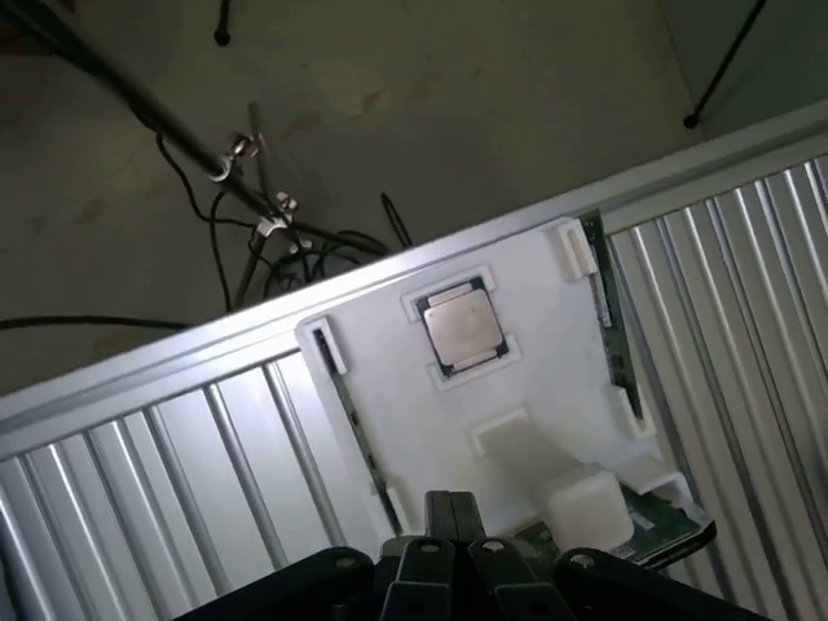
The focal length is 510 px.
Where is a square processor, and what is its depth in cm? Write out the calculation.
Position in the image: (458, 316)
Edges: (448, 289), (477, 365)
Span in pixels = sqrt((477 - 448)^2 + (365 - 289)^2) = 81 px
Real span: about 5.1 cm
Depth = focal length * real span / span in pixels = 510 * 5.1 / 81 = 32.1 cm
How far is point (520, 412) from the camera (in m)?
0.33
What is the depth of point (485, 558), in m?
0.10
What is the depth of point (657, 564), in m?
0.27
